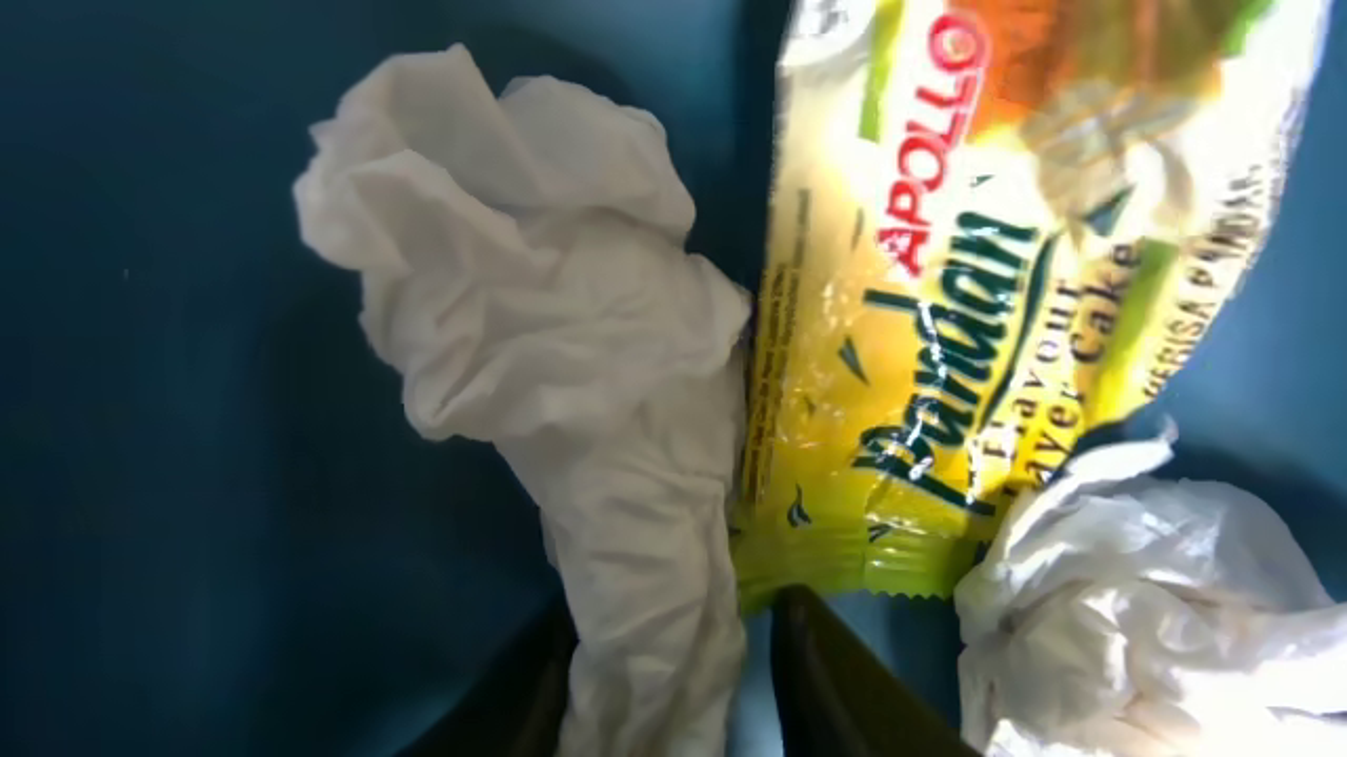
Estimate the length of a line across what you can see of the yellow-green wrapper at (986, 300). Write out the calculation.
Real size ≈ 5.5 cm
Edges: (763, 279), (1211, 322)
Apparent size = √((1211 - 763)² + (322 - 279)²) = 450 px
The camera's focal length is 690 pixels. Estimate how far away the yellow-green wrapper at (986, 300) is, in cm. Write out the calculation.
Depth = focal length × real size / apparent size = 690 × 5.5 / 450 = 8.4 cm
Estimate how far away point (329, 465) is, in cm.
9.7
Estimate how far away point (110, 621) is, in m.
0.095
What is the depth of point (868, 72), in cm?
7.5
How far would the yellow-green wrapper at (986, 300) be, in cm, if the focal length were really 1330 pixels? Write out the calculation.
Depth = focal length × real size / apparent size = 1330 × 5.5 / 450 = 16.3 cm
